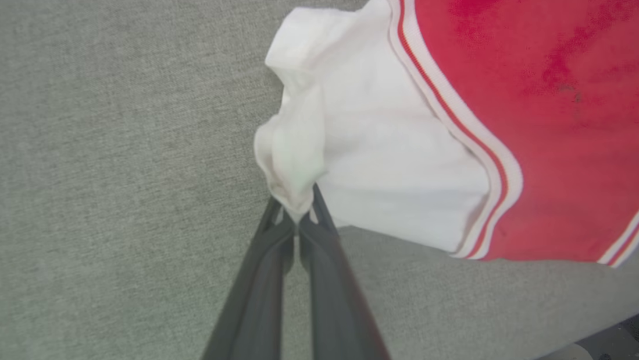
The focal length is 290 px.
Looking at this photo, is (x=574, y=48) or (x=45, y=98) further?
(x=574, y=48)

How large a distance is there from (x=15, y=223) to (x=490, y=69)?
0.25 m

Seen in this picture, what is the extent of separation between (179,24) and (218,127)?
0.06m

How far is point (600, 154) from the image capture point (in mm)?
153

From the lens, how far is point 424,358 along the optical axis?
0.15 meters

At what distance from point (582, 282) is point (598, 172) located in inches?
2.52

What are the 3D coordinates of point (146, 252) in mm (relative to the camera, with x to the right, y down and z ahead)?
(-83, 35, 133)

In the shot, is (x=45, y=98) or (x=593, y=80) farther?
(x=593, y=80)

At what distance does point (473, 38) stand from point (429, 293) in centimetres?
13.6

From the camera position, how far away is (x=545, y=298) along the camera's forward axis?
0.534ft

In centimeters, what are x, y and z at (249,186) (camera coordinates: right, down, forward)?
(-3.4, 0.3, 13.7)

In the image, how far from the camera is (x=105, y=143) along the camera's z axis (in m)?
0.13

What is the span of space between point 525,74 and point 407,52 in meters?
0.07

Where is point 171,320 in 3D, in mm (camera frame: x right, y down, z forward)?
(-71, 67, 134)

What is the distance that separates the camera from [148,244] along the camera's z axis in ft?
0.44

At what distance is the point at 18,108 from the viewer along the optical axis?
12.9cm

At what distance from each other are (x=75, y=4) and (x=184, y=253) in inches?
5.60

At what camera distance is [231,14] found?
13.9cm

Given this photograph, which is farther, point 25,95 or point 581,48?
point 581,48

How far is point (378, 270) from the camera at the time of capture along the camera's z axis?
148 mm

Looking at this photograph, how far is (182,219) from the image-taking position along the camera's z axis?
0.441 feet
